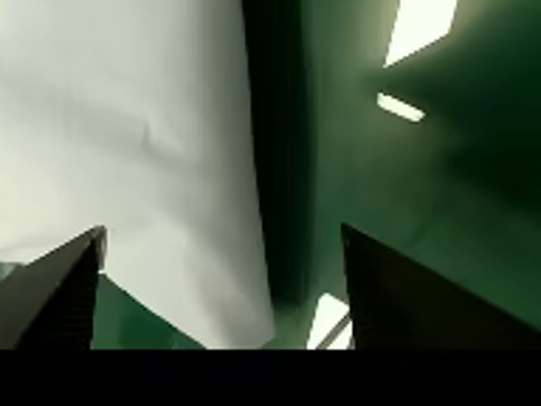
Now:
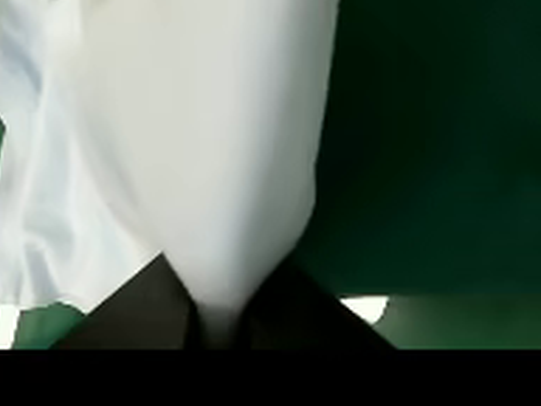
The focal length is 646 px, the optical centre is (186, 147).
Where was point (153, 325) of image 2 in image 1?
on the gripper
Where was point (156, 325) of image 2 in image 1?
on the gripper
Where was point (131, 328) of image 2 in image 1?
on the gripper
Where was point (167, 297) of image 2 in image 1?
on the gripper
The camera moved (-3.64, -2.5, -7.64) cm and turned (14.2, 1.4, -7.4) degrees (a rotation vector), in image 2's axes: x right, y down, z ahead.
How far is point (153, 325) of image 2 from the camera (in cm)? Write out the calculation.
Same point in image 1: it moves with the camera, so can't triangulate
Estimated depth ≈ 11.2 cm
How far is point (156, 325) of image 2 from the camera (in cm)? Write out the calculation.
Same point in image 1: it moves with the camera, so can't triangulate
Estimated depth ≈ 11.3 cm
